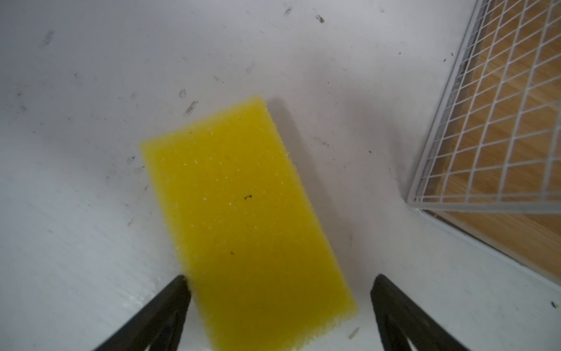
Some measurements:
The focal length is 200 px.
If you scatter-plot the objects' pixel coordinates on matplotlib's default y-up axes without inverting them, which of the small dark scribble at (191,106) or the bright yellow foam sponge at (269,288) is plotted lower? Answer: The small dark scribble.
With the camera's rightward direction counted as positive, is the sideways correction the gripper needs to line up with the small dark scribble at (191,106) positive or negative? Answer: Negative.
